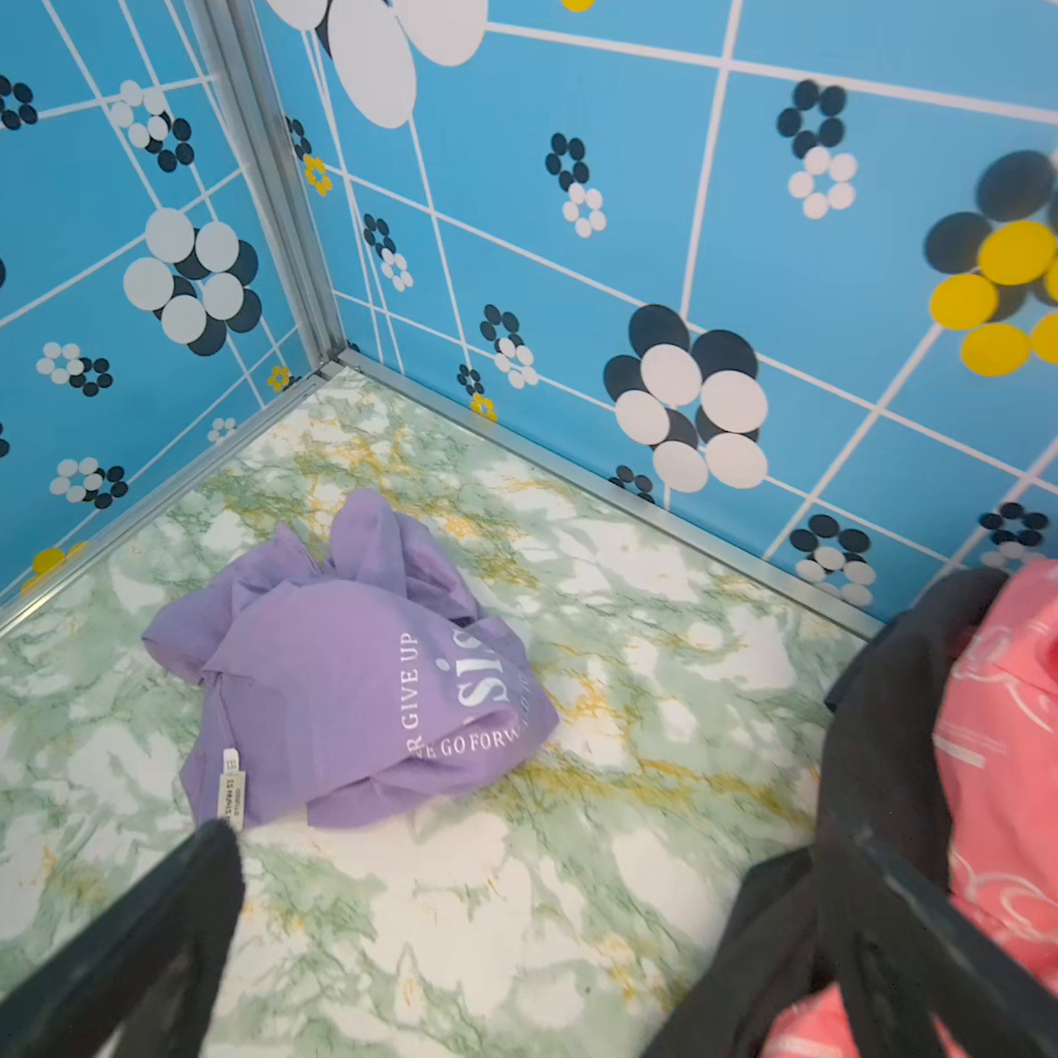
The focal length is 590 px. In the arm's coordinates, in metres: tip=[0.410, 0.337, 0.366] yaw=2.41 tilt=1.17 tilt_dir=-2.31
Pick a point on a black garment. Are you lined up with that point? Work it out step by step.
Black garment: pixel (766, 971)
Going straight down, the gripper lands at: (512, 998)
Error right in the picture: about 0.137 m
Error up in the picture: about 0.006 m
Picture right, in the arm's axes = (cos(yaw), sin(yaw)) = (cos(2.41), sin(2.41)) = (-0.744, 0.668)
Picture up, in the arm's axes = (-sin(yaw), cos(yaw)) = (-0.668, -0.744)
Move = error right * picture right + error up * picture up = 0.137 * (-0.744, 0.668) + 0.006 * (-0.668, -0.744) = (-0.106, 0.087) m
Goal = tip + move = (0.410, 0.337) + (-0.106, 0.087) = (0.304, 0.424) m
Distance to move = sqrt((-0.106)^2 + 0.087^2) = 0.137 m
Lined up (within 0.02 m)? 0.137 >= 0.02, so no
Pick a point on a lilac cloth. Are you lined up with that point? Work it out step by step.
Lilac cloth: pixel (375, 696)
Going straight down, the gripper lands at: (512, 998)
Error right in the picture: about -0.090 m
Error up in the picture: about 0.146 m
Picture right, in the arm's axes = (cos(yaw), sin(yaw)) = (cos(2.41), sin(2.41)) = (-0.744, 0.668)
Picture up, in the arm's axes = (-sin(yaw), cos(yaw)) = (-0.668, -0.744)
Move = error right * picture right + error up * picture up = -0.090 * (-0.744, 0.668) + 0.146 * (-0.668, -0.744) = (-0.031, -0.169) m
Goal = tip + move = (0.410, 0.337) + (-0.031, -0.169) = (0.379, 0.168) m
Distance to move = sqrt((-0.031)^2 + (-0.169)^2) = 0.172 m
Lined up (within 0.02 m)? 0.172 >= 0.02, so no
